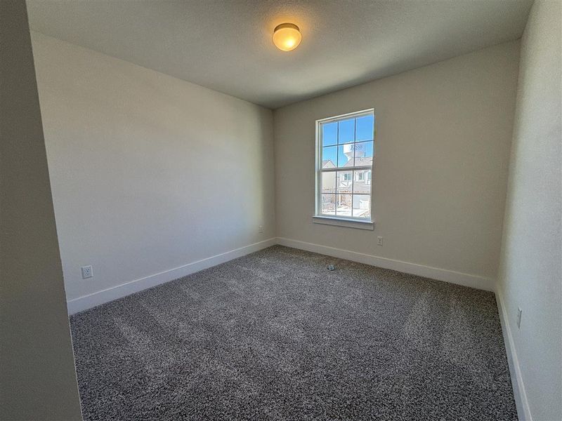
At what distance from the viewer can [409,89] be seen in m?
2.70

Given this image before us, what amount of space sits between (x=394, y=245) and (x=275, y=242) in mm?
2070

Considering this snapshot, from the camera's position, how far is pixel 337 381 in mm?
1379

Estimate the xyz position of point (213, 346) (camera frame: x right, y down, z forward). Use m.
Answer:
(-0.50, 1.00, 1.68)

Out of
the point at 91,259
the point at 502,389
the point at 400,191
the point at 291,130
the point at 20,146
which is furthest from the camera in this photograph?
the point at 291,130

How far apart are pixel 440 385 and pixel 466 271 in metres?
1.66

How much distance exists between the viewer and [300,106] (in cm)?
371

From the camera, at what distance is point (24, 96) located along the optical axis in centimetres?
58

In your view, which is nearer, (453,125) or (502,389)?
(502,389)

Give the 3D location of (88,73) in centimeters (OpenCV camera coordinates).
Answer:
(-180, -128, 215)

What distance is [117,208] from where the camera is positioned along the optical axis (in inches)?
95.2

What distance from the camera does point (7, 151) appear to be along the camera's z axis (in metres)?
0.56

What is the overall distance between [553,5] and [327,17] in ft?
4.21

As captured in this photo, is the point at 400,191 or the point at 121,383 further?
the point at 400,191

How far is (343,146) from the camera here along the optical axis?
3441 millimetres

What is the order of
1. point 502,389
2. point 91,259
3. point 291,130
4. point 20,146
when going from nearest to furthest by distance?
point 20,146 < point 502,389 < point 91,259 < point 291,130

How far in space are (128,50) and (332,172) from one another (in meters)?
2.83

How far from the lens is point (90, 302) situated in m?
2.25

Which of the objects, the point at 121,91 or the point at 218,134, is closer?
the point at 121,91

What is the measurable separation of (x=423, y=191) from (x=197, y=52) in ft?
9.38

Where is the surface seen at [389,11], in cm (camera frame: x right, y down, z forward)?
(82, -150, 173)

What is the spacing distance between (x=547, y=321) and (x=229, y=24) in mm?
2639

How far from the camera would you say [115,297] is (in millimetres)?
2408
